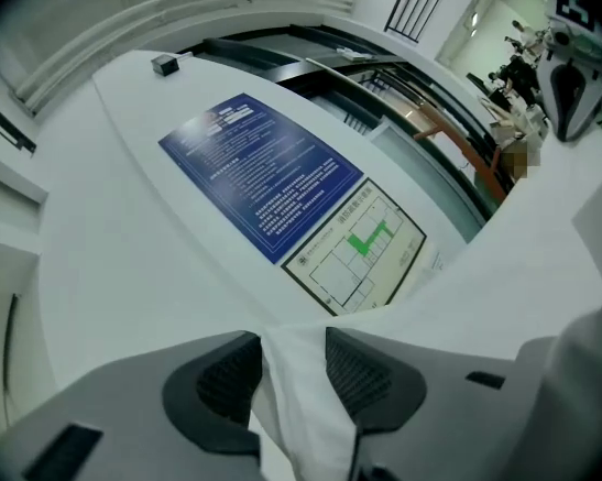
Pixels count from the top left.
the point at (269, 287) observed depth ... 278 millimeters.
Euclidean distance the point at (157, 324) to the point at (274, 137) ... 475 millimeters.
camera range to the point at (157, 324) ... 227 millimeters.
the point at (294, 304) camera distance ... 277 millimeters.
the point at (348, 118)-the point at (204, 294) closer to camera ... The point at (204, 294).
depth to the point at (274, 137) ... 369 millimeters.
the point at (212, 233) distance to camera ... 286 millimeters.
